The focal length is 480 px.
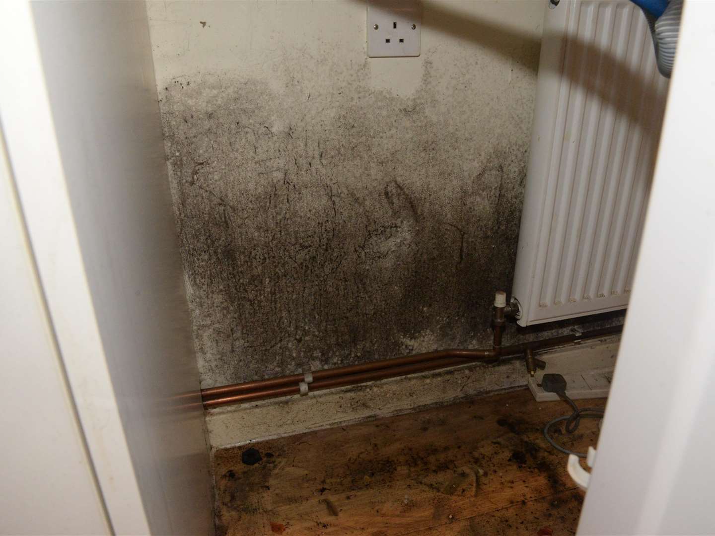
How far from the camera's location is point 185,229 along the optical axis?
1.02 meters

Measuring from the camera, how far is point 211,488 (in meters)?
1.07

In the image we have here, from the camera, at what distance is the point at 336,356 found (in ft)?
4.04

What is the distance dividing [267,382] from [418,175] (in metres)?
0.61

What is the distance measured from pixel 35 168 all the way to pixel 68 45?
0.11m

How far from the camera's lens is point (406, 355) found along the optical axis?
1.28 metres

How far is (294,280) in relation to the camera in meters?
1.12

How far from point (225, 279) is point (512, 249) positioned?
2.39 ft

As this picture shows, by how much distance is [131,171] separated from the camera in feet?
1.88

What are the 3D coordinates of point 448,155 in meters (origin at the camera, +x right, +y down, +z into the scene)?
(0.21, -0.26, 1.11)

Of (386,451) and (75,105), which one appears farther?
(386,451)

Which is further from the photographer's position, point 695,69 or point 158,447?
point 158,447

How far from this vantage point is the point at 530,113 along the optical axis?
1.13 metres

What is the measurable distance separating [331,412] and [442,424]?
296 mm

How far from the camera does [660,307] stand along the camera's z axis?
324mm

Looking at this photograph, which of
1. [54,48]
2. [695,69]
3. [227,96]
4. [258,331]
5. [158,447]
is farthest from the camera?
[258,331]

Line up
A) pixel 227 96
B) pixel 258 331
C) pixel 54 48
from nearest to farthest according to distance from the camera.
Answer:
pixel 54 48, pixel 227 96, pixel 258 331

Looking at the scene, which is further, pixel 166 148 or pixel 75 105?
pixel 166 148

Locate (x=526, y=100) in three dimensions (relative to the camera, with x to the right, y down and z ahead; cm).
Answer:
(39, -39, 112)

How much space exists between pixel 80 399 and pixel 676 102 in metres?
0.48

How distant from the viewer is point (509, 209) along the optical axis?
122 cm

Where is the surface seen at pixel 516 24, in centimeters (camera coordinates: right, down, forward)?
(35, -53, 105)
